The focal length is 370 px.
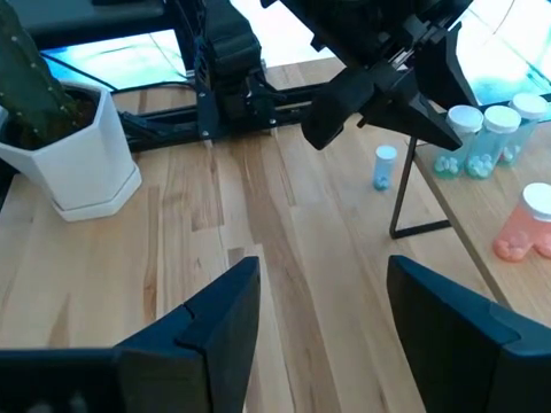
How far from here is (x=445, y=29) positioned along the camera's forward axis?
0.293 m

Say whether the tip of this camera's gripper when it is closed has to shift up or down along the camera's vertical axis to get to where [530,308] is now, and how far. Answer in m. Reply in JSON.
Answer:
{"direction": "down", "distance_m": 0.051}

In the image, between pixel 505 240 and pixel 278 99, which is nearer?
pixel 505 240

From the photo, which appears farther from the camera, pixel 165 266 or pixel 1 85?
pixel 165 266

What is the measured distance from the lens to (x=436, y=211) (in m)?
0.478

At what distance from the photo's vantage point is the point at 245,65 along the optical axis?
0.526 meters

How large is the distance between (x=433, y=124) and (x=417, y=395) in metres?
0.253

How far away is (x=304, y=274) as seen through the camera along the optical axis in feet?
1.437

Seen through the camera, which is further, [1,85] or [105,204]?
[105,204]

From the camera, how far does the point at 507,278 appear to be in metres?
0.258

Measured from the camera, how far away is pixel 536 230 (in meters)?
0.237

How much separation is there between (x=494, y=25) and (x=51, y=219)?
9.577ft

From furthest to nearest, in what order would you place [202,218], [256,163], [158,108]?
[158,108] > [256,163] > [202,218]

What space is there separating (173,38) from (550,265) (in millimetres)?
828

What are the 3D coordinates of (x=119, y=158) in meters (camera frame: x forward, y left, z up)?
(0.500, 0.205, 0.063)

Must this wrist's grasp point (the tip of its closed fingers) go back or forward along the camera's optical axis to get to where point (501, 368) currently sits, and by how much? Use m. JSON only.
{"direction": "back", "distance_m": 0.053}

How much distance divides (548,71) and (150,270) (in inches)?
99.79

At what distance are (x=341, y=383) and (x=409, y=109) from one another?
26.3 cm

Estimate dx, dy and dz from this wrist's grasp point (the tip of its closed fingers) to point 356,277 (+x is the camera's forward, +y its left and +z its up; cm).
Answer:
(32.2, -7.9, -6.4)

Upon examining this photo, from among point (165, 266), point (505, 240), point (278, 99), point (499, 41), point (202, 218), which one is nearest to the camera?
point (505, 240)

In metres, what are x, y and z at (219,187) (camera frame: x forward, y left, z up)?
(0.540, 0.079, 0.027)

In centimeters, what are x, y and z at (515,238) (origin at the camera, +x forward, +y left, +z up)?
(25.2, -16.9, -2.2)

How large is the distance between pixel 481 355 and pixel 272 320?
36.2 cm

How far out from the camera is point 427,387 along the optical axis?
0.267 feet

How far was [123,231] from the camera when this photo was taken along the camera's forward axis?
1.653 feet

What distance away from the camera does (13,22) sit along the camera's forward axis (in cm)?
35.0

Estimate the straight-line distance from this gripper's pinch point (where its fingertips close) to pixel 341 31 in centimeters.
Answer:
21.7
